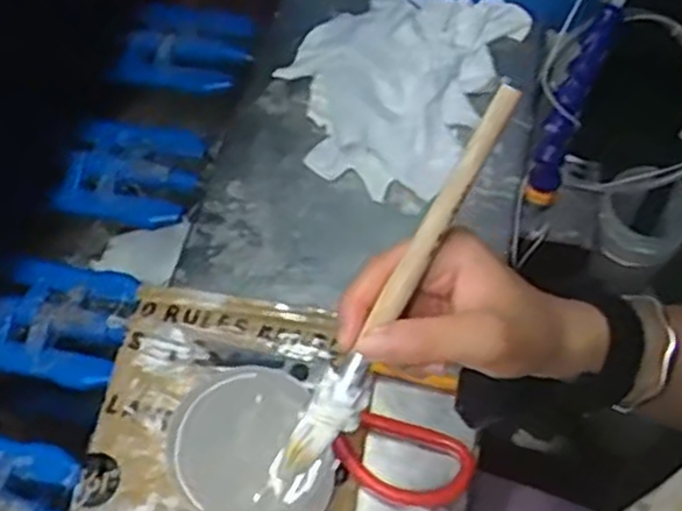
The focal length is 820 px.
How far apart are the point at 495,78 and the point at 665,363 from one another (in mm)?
362

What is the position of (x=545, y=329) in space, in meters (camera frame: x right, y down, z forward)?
(0.091, 0.033, 0.366)

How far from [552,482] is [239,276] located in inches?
12.28

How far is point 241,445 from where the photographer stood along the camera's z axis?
485 millimetres

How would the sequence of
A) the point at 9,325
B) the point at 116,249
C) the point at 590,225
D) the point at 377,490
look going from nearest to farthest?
the point at 377,490 < the point at 9,325 < the point at 590,225 < the point at 116,249

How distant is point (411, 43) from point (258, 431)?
0.367 meters

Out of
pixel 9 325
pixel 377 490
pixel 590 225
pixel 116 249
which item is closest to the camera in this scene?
pixel 377 490

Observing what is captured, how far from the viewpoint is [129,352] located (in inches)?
22.49

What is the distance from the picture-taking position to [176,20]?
805 millimetres

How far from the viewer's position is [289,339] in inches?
22.44

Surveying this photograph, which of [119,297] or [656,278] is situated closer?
[119,297]

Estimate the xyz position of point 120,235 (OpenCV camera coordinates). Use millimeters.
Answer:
(-206, -19, 770)

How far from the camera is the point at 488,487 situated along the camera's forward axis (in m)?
0.669

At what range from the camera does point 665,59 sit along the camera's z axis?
28.53 inches

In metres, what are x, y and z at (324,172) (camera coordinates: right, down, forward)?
(-0.013, -0.066, 0.653)

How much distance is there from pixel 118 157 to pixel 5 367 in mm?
199

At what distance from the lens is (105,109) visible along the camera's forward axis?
1.099 m

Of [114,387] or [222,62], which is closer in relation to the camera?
[114,387]

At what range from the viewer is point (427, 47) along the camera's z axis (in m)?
0.696

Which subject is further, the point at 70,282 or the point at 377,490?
the point at 70,282

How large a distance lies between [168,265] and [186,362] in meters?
0.189

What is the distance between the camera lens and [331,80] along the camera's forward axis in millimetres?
686

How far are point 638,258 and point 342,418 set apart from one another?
0.431 metres
